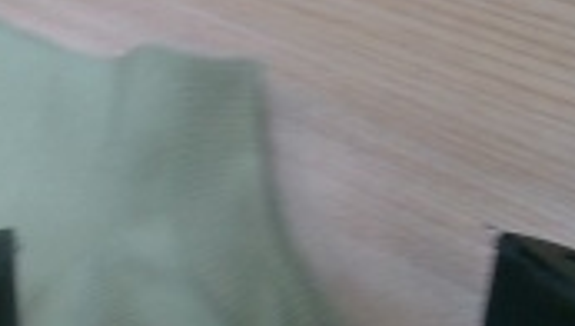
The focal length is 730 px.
Give me the range from the camera to pixel <363, 201>.
=> 6.1 in.
Find the depth of pixel <184, 307>.
=> 5.6 in.
How far does pixel <496, 58> lie from the point of view of this shot?
=> 6.7 in.
How far into the scene is pixel <184, 38>, counting from the camera?
=> 6.7 in.
Give me the depth of pixel <357, 148>.
=> 6.3 in.
